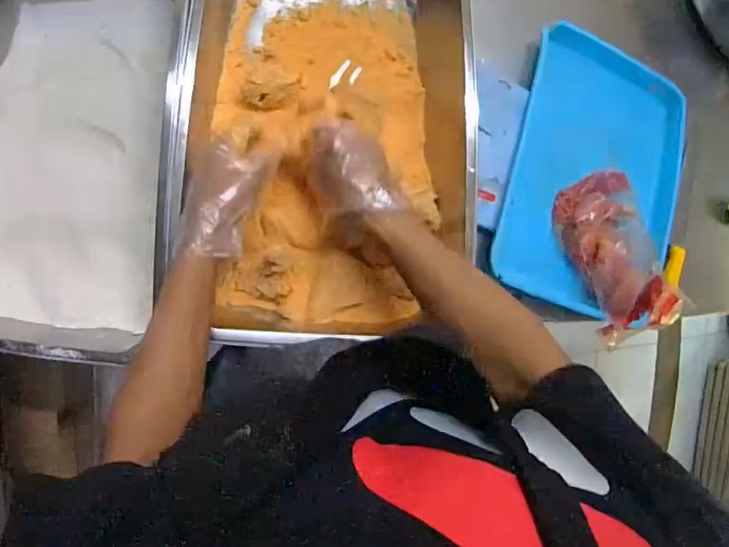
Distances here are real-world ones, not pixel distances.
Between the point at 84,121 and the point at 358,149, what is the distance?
1.163ft

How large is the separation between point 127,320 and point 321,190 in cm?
28.5

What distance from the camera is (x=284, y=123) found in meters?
0.561

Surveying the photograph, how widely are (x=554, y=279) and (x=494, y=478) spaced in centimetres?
48.3

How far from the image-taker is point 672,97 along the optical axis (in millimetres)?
702

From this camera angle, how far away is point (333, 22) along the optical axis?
2.169 ft

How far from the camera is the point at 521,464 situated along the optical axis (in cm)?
27.2

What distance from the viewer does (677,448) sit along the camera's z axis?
161.0 cm

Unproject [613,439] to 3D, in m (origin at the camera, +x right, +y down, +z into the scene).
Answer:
(0.178, 0.122, 0.332)

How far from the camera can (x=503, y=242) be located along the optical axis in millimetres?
675

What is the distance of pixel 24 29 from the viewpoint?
0.545 m

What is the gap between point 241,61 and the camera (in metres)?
0.627

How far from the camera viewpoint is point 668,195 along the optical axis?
0.731 meters

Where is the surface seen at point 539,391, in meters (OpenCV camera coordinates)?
(0.133, 0.091, 0.375)

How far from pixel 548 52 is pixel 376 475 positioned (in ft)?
2.086

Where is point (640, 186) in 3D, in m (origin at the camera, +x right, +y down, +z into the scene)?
(0.433, -0.119, 0.727)
